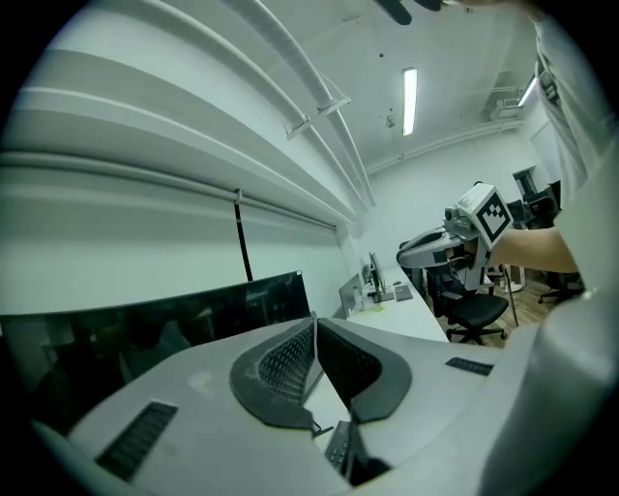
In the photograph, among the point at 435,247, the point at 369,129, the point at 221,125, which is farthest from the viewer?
the point at 369,129

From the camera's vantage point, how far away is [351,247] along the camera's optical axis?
7.179 feet

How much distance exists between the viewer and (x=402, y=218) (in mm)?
2545

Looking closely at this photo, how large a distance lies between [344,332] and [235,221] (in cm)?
86.1

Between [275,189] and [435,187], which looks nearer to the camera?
[275,189]

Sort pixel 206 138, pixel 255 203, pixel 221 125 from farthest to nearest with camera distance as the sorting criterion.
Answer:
pixel 255 203, pixel 221 125, pixel 206 138

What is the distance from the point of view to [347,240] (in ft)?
7.269

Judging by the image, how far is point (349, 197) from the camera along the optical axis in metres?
2.713

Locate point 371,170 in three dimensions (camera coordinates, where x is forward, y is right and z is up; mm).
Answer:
(2675, 1239, 1615)

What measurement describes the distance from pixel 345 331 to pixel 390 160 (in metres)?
3.353

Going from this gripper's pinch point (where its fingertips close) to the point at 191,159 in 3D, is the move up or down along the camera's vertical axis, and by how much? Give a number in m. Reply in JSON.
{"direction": "up", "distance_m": 0.439}

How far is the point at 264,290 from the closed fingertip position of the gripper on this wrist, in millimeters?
231

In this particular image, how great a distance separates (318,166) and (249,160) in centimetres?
102.4

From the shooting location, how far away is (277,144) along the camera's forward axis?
821mm

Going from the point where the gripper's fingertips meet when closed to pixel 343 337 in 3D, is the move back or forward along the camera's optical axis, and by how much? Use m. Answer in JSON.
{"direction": "back", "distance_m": 0.035}

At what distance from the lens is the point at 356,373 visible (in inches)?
2.55

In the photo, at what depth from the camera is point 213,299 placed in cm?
20.6

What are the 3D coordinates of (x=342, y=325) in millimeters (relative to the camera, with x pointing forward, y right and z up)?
(92, 21, -52)

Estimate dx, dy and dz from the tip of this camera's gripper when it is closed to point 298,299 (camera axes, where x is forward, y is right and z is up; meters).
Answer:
(0.294, -0.046, -0.094)

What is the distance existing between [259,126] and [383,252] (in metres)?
2.793

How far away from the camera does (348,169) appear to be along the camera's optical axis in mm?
2857

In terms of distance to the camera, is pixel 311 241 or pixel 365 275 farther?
pixel 365 275

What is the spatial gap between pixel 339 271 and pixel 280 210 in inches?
46.39

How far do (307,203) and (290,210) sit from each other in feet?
0.531

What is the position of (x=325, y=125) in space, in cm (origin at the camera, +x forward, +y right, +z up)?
(188.5, 21.6, 192.3)

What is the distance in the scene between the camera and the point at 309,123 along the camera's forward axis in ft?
2.221

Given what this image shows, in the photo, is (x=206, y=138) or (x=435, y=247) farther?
(x=206, y=138)
